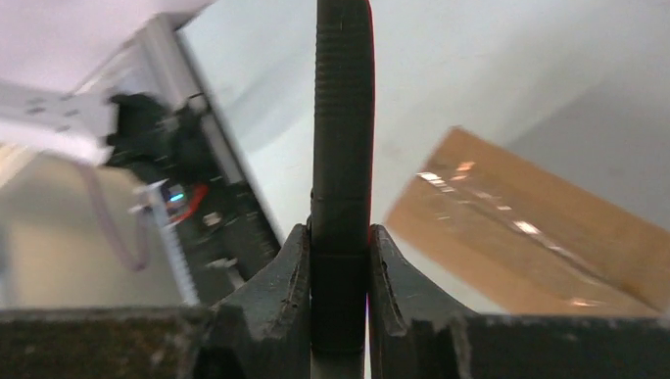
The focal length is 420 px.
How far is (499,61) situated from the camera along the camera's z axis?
44.7 cm

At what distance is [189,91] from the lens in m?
0.624

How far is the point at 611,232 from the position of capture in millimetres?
263

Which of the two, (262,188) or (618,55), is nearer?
(618,55)

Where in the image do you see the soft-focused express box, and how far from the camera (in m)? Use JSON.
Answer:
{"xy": [552, 233], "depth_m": 0.275}

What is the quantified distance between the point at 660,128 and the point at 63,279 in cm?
78.4

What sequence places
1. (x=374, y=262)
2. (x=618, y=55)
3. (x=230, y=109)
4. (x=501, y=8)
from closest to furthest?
(x=374, y=262)
(x=618, y=55)
(x=501, y=8)
(x=230, y=109)

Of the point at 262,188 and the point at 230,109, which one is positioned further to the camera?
the point at 230,109

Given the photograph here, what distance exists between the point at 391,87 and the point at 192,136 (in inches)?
11.16

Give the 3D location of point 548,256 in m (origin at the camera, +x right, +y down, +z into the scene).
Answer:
(0.139, 0.044, 0.272)

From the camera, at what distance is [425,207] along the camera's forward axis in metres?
0.314

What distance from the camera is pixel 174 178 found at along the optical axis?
532 mm

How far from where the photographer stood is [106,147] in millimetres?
433

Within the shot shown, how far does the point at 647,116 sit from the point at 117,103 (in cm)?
52.9

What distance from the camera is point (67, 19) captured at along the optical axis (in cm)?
64.6

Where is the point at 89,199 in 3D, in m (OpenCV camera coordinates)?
(-0.385, 0.015, 0.667)

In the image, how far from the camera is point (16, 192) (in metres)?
0.751

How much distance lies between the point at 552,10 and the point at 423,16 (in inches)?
5.57
